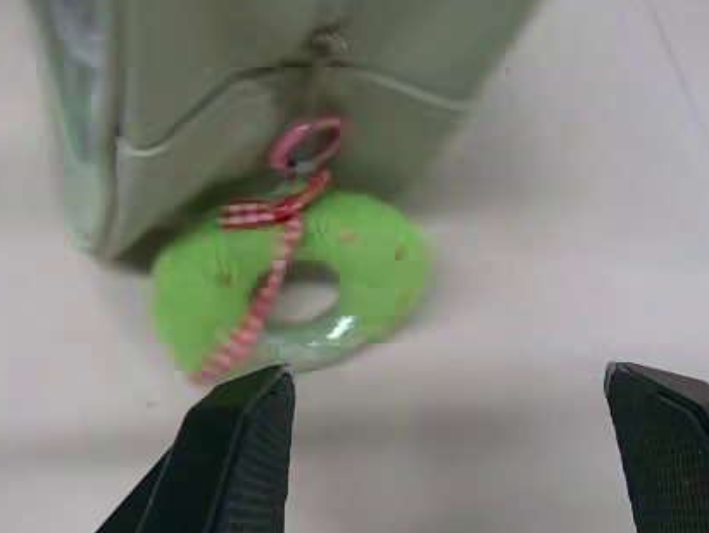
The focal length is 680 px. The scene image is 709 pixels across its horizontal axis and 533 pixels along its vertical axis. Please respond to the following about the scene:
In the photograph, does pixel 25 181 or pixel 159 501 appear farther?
pixel 25 181

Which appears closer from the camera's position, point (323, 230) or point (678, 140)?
point (323, 230)

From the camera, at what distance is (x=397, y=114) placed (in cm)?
17.7

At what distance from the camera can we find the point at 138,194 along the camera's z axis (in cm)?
16.7

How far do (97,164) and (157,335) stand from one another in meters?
0.06

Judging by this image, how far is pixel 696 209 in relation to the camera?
28.6 centimetres

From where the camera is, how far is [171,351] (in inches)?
7.58

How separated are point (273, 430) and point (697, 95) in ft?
1.01

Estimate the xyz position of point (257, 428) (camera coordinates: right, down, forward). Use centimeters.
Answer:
(-1.1, 1.9, 7.7)

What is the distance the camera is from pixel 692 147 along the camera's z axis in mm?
302

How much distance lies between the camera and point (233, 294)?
197mm

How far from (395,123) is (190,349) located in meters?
0.08

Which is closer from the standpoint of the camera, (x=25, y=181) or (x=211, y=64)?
(x=211, y=64)

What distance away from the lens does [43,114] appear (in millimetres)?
212

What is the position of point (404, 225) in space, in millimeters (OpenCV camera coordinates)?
(16, -12, 209)

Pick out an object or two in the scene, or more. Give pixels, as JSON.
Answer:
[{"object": "green plush keychain", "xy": [295, 283]}]

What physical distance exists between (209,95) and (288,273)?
7.3 cm

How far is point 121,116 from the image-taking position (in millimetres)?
143
